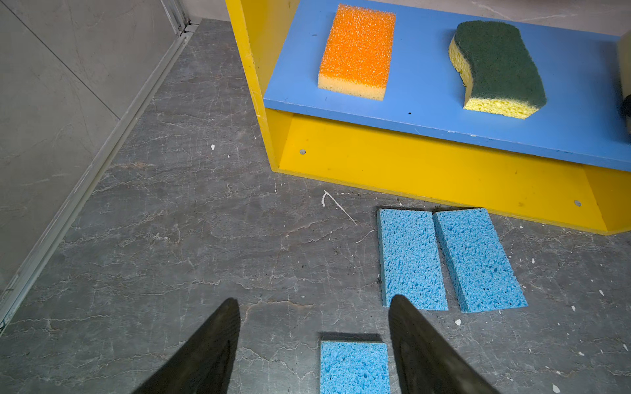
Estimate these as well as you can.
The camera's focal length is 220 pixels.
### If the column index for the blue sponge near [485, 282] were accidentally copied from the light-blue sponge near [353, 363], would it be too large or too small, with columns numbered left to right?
Too small

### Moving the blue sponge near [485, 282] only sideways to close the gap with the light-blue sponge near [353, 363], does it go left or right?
Left

